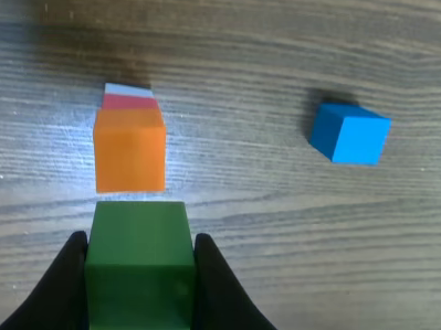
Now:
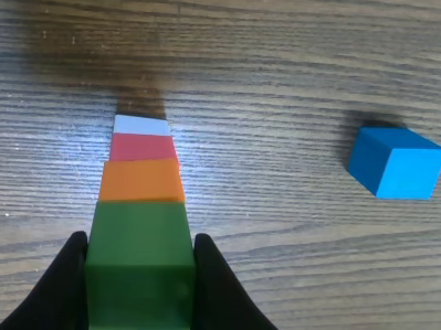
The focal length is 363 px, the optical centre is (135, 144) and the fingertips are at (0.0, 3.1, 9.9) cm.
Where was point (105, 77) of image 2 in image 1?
[98, 49]
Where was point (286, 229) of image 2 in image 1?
[257, 197]
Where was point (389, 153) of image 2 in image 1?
[342, 122]
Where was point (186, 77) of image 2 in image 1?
[169, 52]
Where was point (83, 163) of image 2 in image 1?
[75, 129]
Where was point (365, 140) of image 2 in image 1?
[323, 114]
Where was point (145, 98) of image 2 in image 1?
[133, 70]
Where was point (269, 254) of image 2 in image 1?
[241, 222]
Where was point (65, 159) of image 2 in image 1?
[59, 124]
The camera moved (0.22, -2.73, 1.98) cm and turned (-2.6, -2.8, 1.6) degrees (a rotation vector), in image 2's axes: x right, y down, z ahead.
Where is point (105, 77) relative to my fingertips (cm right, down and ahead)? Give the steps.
Same point in image 1: (98, 49)
Lens distortion: small
With the camera's turn undone = (98, 49) rotated by (2.6, 2.8, -1.6) degrees = (113, 32)
Disparity in y = 32 − 77 = -45 px
Pixels from centre = 32 − 144 = -112 px
Depth = (focal length × move down − pixels from centre × move ahead) ÷ disparity = (363 × (-2.73) − (-112) × 1.98) ÷ (-45) = (-990.99 − (-221.76)) ÷ (-45) = -769.23 ÷ (-45) = 17.1 cm
Right of the camera = (x − centre x) × depth ÷ focal length = (105 − 135) × 17.1 ÷ 363 = -1.4 cm
Down from the camera = (y − centre y) × depth ÷ focal length = (77 − 144) × 17.1 ÷ 363 = -3.2 cm
Offset = (right, down, depth) − fingertips = (-1.4, -3.2, 17.1) − (0.0, 3.1, 9.9) = (-1.4, -6.3, 7.2) cm
If I closed now, would that point be between the fingertips? no
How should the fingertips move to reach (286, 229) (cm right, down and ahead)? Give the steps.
Same point in image 1: (257, 197)
Lens distortion: small
With the camera's turn undone = (257, 197) rotated by (2.6, 2.8, -1.6) degrees = (278, 177)
Disparity in y = 177 − 229 = -52 px
Pixels from centre = 177 − 144 = 33 px
Depth = (focal length × move down − pixels from centre × move ahead) ÷ disparity = (363 × (-2.73) − 33 × 1.98) ÷ (-52) = (-990.99 − 65.34) ÷ (-52) = -1056.33 ÷ (-52) = 20.3 cm
Right of the camera = (x − centre x) × depth ÷ focal length = (286 − 135) × 20.3 ÷ 363 = 8.4 cm
Down from the camera = (y − centre y) × depth ÷ focal length = (229 − 144) × 20.3 ÷ 363 = 4.8 cm
Offset = (right, down, depth) − fingertips = (8.4, 4.8, 20.3) − (0.0, 3.1, 9.9) = (8.4, 1.7, 10.4) cm
If I closed now, would that point be between the fingertips? no
